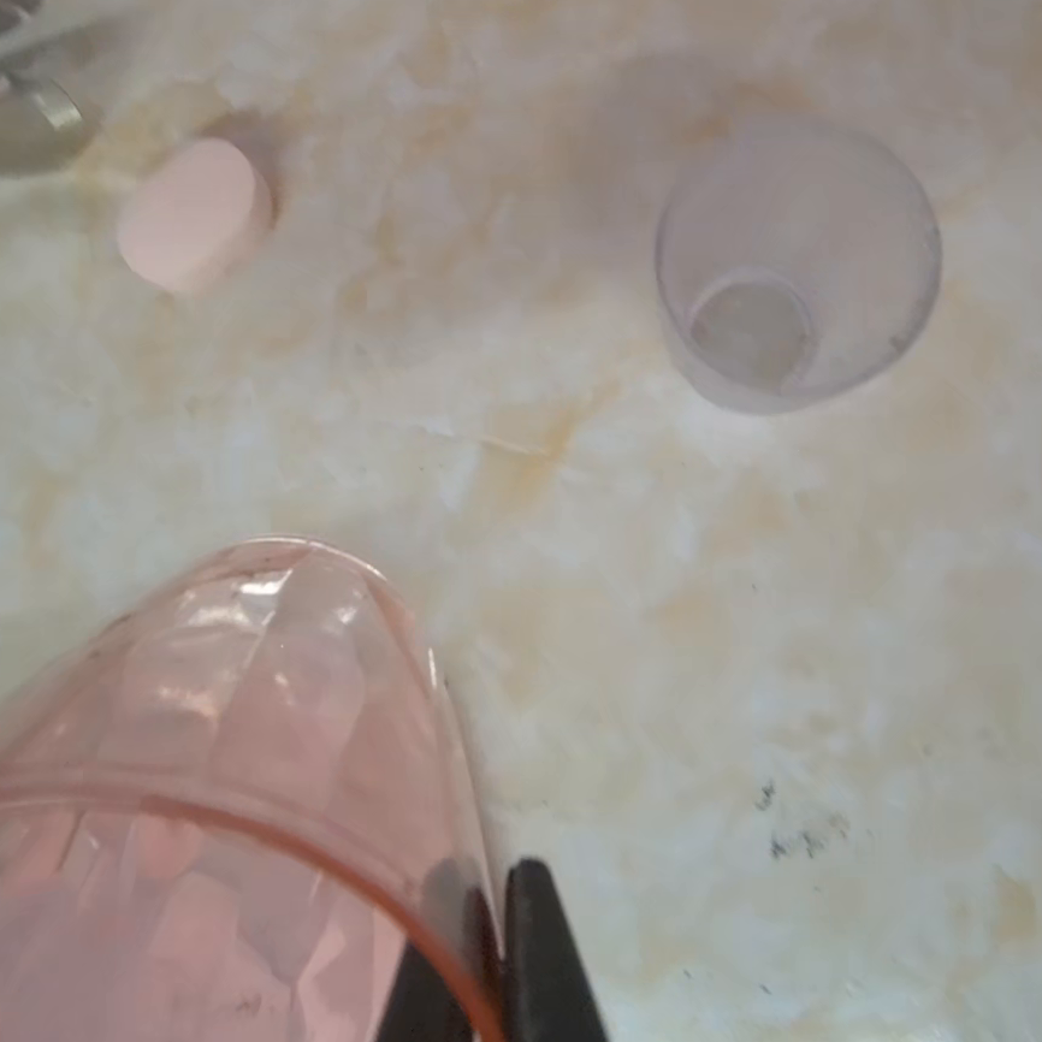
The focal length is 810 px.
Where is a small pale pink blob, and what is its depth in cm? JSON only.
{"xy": [196, 219], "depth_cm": 30.5}
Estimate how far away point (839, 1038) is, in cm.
25.9
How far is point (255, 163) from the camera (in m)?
0.332
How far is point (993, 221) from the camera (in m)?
0.286
